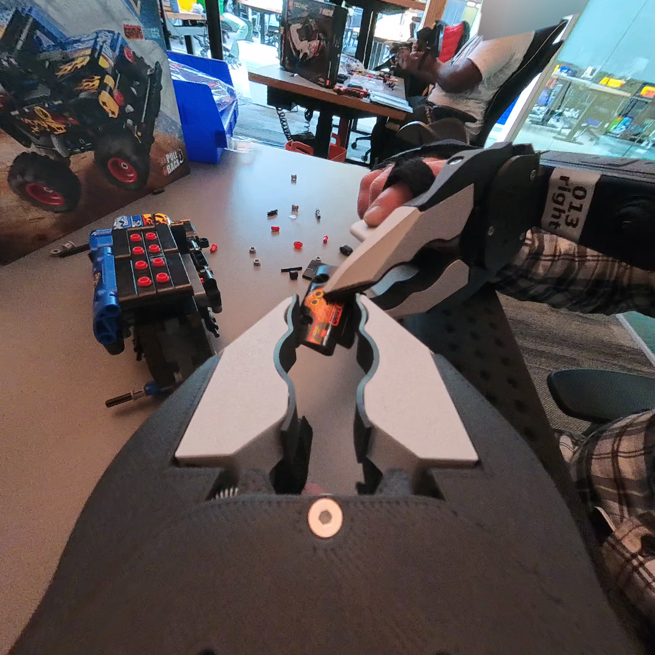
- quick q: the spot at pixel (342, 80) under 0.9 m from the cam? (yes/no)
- No
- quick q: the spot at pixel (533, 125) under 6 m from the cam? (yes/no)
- Yes
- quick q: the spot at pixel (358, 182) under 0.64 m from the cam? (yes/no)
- Yes
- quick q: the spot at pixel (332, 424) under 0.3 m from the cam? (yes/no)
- Yes
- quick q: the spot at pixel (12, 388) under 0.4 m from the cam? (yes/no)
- Yes
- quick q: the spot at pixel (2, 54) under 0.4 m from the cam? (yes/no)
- Yes
